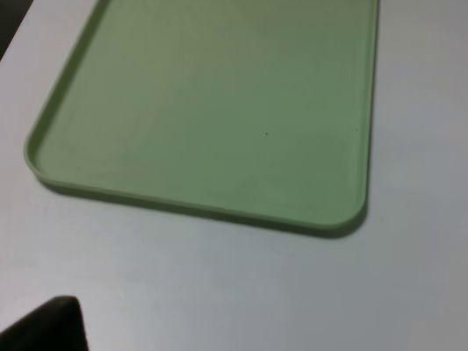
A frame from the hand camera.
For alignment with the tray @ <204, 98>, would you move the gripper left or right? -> left
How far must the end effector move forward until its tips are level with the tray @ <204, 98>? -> 14.1 inches
